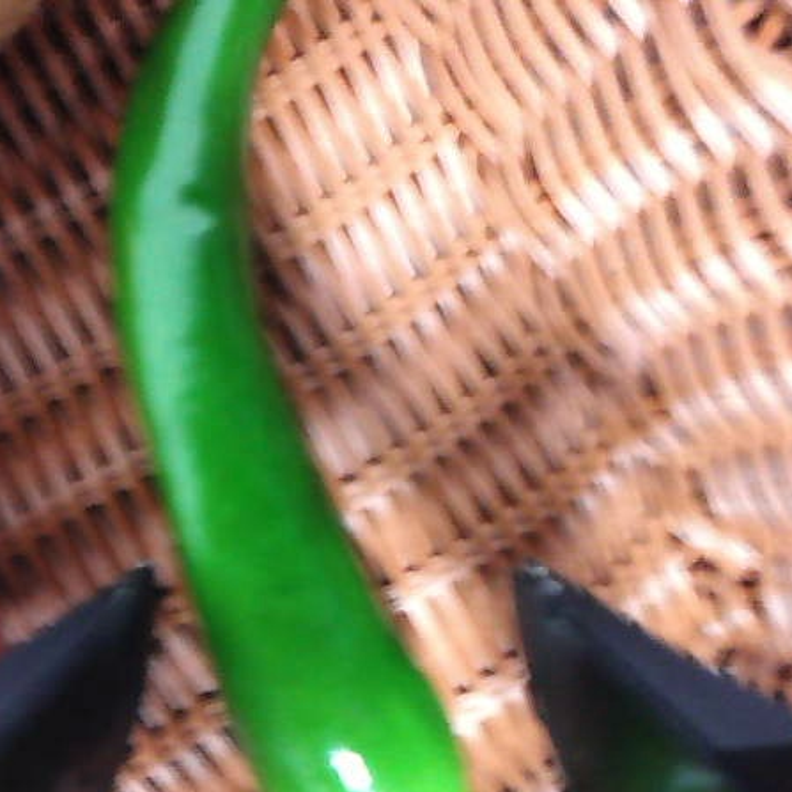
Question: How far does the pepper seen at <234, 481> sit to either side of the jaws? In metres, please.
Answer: left 0.016

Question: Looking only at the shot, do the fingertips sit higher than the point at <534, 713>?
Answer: yes

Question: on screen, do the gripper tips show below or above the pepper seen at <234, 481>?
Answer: below

